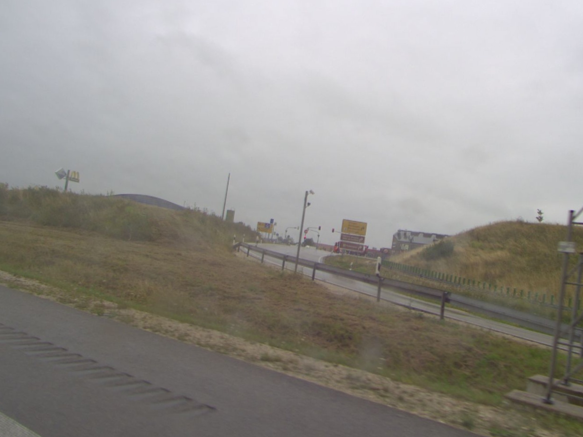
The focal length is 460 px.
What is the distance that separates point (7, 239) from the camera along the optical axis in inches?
766

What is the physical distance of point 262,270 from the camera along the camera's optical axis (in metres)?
21.0

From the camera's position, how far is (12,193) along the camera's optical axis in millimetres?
54575

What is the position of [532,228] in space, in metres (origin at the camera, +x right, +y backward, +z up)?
(36.34, -67.12, -1.40)

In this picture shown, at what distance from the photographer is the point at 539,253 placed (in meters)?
58.6

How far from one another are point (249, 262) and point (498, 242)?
167ft

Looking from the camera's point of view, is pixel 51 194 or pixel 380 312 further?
pixel 51 194

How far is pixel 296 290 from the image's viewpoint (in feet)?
50.8

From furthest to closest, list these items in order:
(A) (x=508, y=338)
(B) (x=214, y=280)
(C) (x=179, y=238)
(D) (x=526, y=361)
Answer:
1. (C) (x=179, y=238)
2. (B) (x=214, y=280)
3. (A) (x=508, y=338)
4. (D) (x=526, y=361)

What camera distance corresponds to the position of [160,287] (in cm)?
1264

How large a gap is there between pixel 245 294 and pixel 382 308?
4.02 meters

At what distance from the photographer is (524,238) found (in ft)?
211

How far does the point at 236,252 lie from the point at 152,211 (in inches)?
347

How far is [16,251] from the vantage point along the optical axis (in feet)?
57.0

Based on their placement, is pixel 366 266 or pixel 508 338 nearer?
pixel 508 338

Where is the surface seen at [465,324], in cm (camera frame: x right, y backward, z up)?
(462, -1186, -270)

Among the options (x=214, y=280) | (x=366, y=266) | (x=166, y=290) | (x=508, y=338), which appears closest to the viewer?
(x=508, y=338)

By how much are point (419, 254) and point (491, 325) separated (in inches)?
2168

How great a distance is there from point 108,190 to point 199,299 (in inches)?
1423

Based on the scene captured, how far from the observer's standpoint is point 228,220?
67.5 meters

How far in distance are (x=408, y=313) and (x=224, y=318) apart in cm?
552

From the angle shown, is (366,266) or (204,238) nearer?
(204,238)

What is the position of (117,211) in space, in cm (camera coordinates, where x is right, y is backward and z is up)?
(-1402, -3920, 46)
